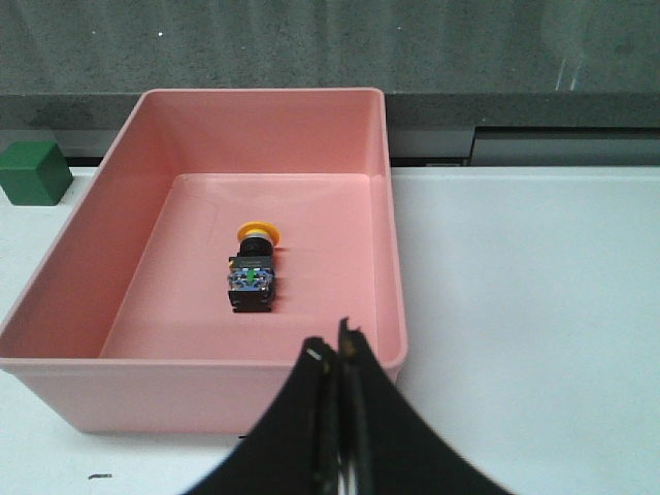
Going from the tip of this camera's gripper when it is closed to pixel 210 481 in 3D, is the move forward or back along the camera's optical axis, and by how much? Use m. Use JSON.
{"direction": "back", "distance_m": 0.052}

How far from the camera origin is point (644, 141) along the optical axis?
21.90 inches

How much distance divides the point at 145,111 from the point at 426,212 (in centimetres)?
29.8

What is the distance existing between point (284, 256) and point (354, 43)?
0.288 m

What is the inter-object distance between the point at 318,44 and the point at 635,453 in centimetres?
50.8

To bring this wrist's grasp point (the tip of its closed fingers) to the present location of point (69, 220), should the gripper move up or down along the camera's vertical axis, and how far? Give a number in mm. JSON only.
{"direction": "up", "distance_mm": 43}

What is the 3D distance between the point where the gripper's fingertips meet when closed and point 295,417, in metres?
0.038

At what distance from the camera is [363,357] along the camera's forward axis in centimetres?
9.9

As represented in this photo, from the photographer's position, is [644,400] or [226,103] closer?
[644,400]

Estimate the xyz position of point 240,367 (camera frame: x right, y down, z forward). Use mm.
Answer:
(-47, 73, 281)

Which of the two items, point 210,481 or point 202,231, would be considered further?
point 202,231

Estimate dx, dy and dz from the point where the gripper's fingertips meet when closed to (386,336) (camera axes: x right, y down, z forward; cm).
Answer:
(3.8, 3.8, 23.4)

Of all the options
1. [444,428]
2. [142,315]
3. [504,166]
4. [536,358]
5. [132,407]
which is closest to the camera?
[132,407]

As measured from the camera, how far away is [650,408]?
0.364 m

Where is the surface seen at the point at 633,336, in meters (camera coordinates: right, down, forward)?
(0.245, 0.081, 0.408)

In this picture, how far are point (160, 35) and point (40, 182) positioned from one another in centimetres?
23.8

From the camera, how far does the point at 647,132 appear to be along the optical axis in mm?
550

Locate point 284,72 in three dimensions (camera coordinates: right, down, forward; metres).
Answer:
(-0.047, -0.178, 0.556)

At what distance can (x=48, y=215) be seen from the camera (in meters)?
0.533

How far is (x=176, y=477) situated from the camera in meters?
0.338

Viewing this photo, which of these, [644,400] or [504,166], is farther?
[504,166]

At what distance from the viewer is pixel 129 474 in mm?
340

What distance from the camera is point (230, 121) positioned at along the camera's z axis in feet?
1.727

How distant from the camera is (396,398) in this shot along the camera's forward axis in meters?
0.085

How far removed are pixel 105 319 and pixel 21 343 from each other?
0.326 ft

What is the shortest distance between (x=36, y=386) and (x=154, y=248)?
20.1cm

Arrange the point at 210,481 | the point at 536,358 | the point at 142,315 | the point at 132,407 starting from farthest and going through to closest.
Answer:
the point at 142,315
the point at 536,358
the point at 132,407
the point at 210,481
